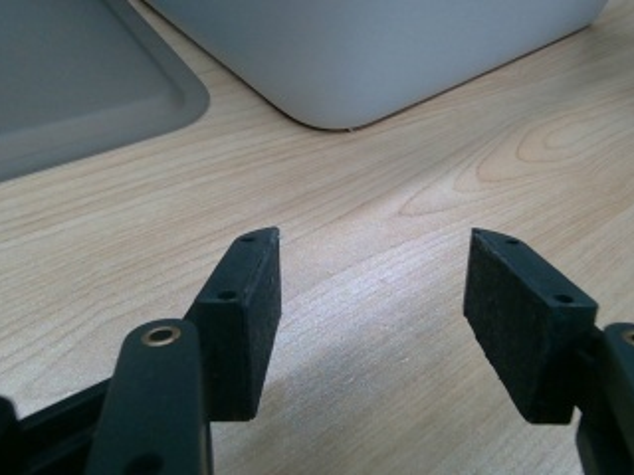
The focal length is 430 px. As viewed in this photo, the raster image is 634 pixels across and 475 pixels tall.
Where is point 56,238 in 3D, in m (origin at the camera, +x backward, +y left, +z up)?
(-0.142, 0.084, 0.000)

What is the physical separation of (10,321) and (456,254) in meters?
0.141

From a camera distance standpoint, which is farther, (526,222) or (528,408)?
(526,222)

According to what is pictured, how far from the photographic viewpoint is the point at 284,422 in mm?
111

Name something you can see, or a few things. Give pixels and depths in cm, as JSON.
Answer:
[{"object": "mat", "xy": [32, 90], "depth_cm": 19.0}]

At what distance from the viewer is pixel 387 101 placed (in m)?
0.197

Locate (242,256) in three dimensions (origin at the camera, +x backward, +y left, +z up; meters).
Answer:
(-0.084, 0.014, -0.004)

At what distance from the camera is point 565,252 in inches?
6.34

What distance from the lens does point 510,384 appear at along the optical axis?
0.081 m

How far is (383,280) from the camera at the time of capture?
0.473 ft

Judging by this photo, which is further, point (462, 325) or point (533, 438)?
point (462, 325)

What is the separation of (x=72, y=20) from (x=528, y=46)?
0.264 metres

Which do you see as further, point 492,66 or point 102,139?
point 492,66

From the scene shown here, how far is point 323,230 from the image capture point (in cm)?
15.6

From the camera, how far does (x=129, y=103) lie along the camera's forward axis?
0.191 meters

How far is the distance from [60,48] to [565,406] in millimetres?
252

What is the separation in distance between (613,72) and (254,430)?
1.018 ft

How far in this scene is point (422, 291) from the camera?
0.142 metres
